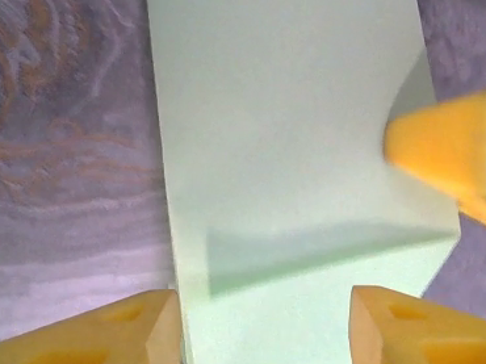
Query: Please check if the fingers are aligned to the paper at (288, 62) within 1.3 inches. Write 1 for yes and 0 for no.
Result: 1
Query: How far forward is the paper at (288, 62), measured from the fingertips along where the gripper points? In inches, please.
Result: 3.9
